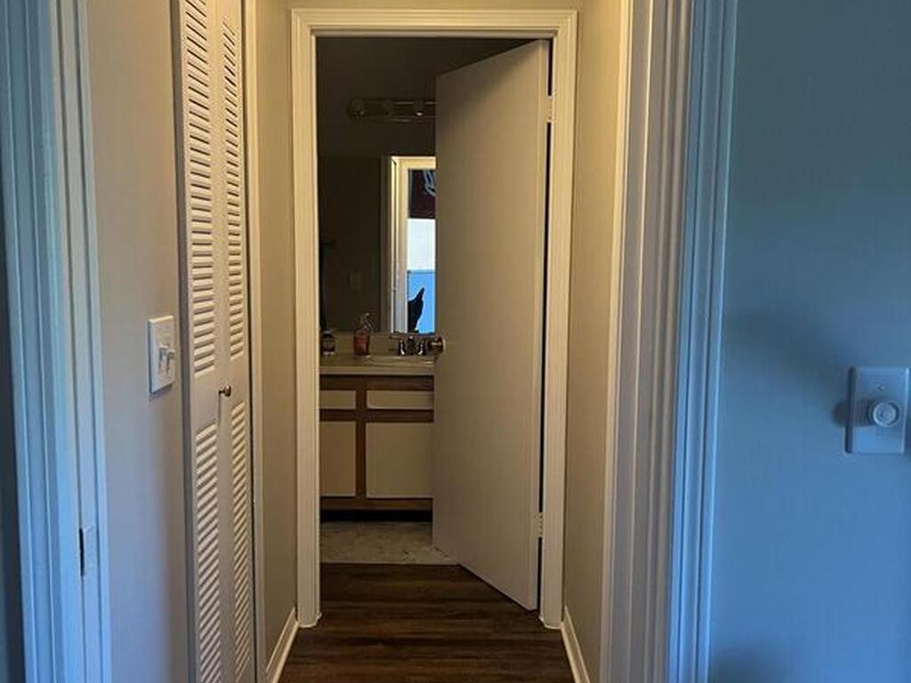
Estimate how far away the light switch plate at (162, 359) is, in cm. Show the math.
Edge pixels: (161, 316), (163, 390)
Real size ≈ 13.0 cm
Size in pixels = √((163 - 161)² + (390 - 316)²) = 74 px
Focal length ≈ 680 px
Depth = focal length × real size / size in pixels = 680 × 13.0 / 74 = 119.5 cm
